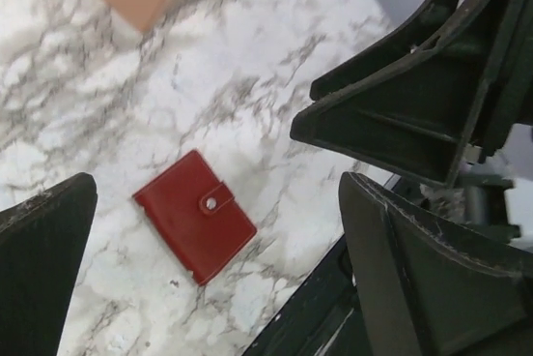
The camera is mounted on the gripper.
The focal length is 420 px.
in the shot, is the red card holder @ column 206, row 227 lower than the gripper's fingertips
yes
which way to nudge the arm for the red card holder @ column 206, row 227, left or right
left
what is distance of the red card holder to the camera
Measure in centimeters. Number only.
39.1
